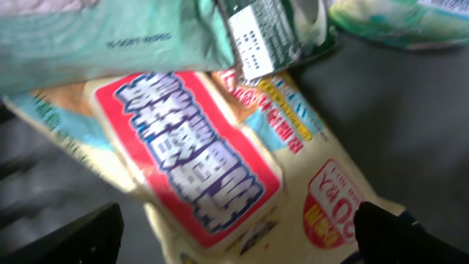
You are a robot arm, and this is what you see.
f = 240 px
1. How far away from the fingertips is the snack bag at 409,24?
I'd put it at 12.0 centimeters.
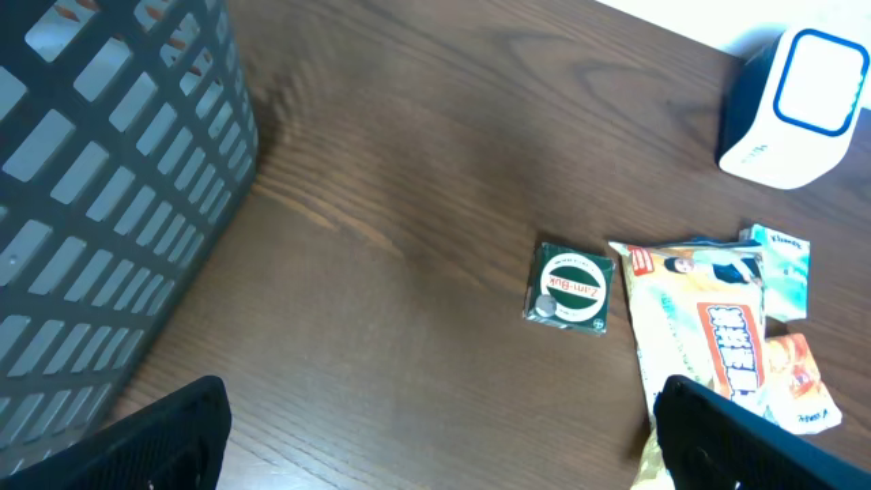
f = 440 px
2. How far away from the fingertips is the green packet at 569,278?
I'd put it at 28.4 centimeters.
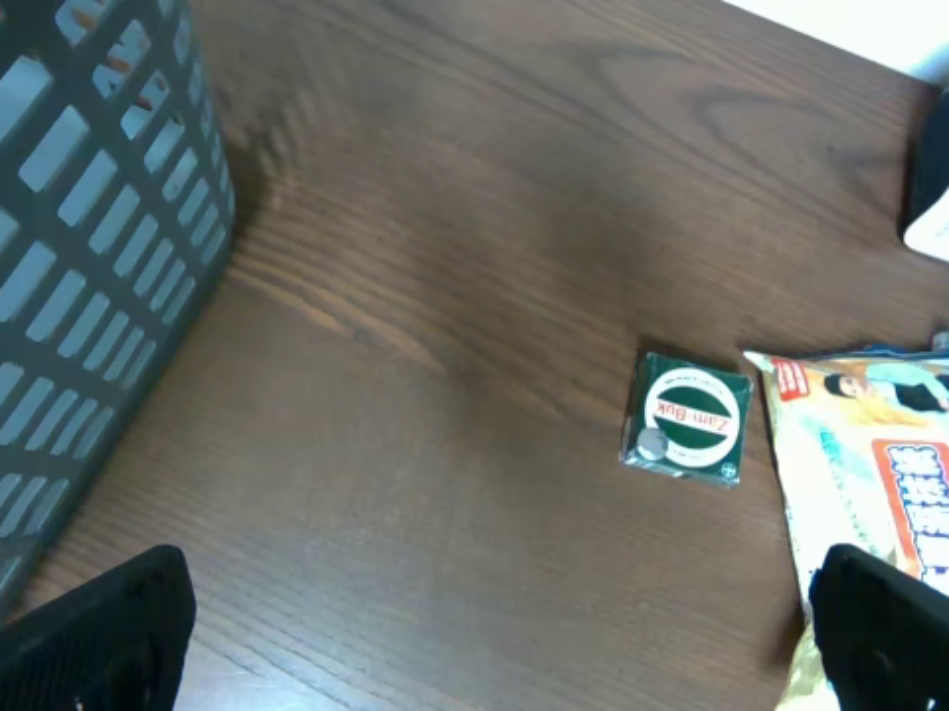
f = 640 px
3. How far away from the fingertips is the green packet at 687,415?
I'd put it at 28.3 centimeters.
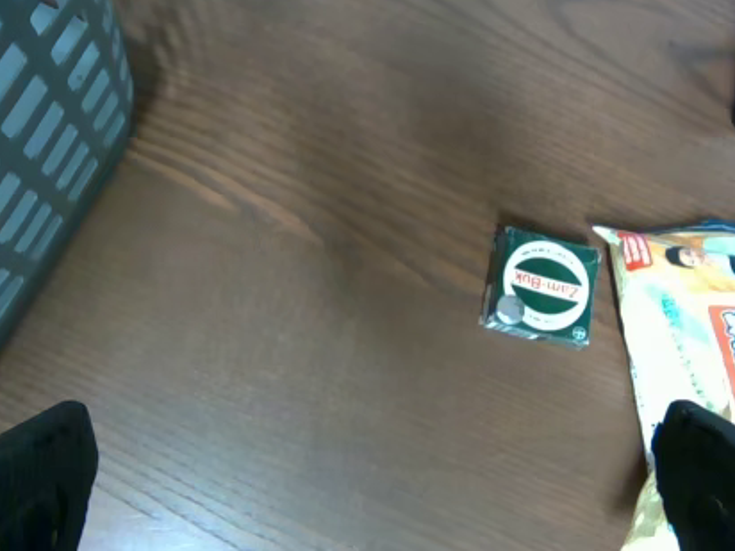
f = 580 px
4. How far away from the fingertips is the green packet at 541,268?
I'd put it at 28.5 centimeters.
